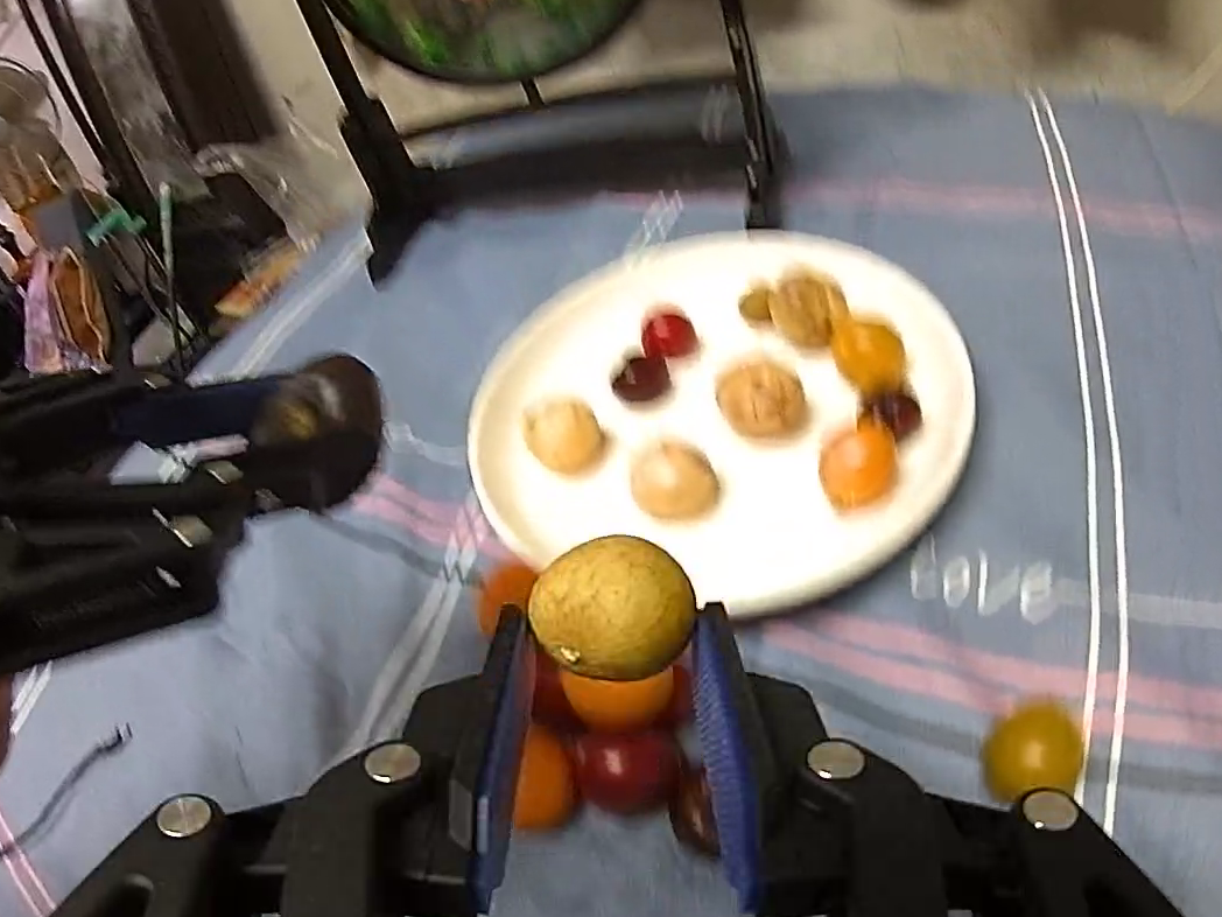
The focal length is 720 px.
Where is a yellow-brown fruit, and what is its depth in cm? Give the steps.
Pixel: (613, 622)
Endpoints: (580, 545), (647, 678)
Size in the image = √((647 − 580)² + (678 − 545)²) = 149 px
Real size ≈ 2.5 cm
Depth = focal length × real size / size in the image = 720 × 2.5 / 149 = 12.1 cm
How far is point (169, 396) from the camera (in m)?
0.18
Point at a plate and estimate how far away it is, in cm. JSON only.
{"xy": [766, 529], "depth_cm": 31.8}
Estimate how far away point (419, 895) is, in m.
0.06
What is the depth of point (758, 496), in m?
0.33
